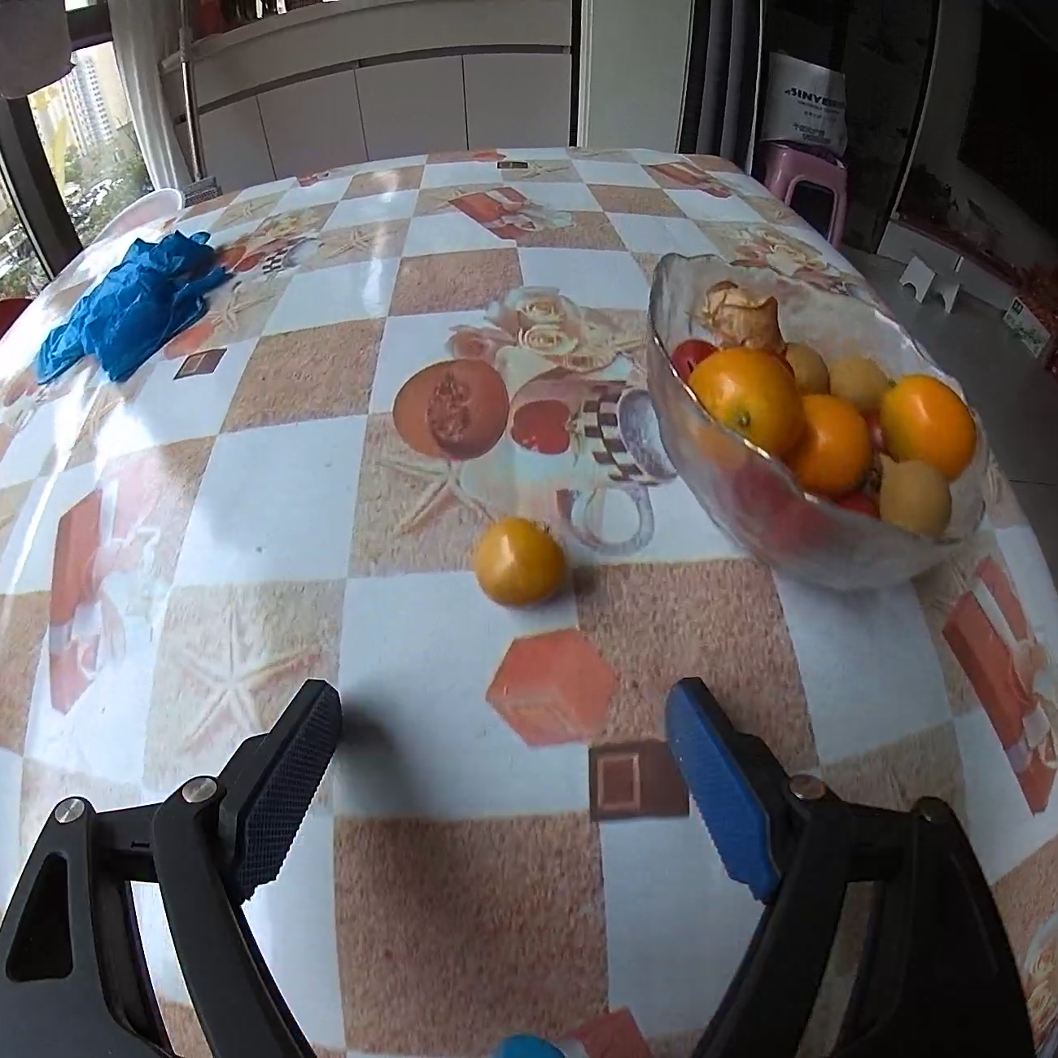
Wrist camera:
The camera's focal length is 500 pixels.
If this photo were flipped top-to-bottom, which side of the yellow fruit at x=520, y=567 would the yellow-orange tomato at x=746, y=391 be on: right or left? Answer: Right
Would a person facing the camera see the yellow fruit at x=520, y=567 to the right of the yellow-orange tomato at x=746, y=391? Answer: Yes
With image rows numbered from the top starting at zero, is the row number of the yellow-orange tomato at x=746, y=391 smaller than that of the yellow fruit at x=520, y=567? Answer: Yes
